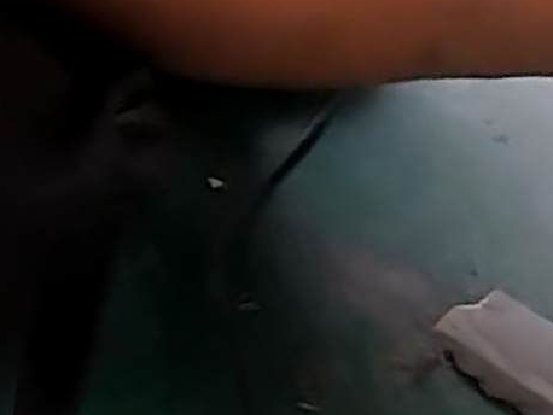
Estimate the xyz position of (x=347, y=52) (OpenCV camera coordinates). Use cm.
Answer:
(2.3, -5.0, 30.1)

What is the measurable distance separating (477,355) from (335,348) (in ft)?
0.26

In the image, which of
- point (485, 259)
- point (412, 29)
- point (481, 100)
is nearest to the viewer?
point (412, 29)

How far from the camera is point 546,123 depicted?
2.173 ft

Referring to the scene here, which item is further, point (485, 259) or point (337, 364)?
point (485, 259)

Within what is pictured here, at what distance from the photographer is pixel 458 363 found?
1.775ft

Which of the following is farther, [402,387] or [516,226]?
[516,226]

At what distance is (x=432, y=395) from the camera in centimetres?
53.0

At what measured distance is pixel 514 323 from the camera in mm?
553

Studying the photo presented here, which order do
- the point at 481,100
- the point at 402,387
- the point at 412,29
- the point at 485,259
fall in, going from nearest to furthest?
the point at 412,29, the point at 402,387, the point at 485,259, the point at 481,100

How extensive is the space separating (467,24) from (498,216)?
317mm

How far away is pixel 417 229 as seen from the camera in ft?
1.98

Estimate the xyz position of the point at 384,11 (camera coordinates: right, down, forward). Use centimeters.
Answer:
(3.4, -6.2, 29.6)

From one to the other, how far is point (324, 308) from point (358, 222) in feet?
0.24

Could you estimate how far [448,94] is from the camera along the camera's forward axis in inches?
26.34

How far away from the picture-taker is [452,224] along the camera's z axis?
0.61 meters

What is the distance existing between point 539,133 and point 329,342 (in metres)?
0.23

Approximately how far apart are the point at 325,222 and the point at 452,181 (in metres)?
0.10

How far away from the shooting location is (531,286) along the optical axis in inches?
22.71

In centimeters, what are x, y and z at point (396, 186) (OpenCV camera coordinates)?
(7.9, -1.4, 62.6)

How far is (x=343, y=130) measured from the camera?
649 mm

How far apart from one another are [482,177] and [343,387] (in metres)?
0.19
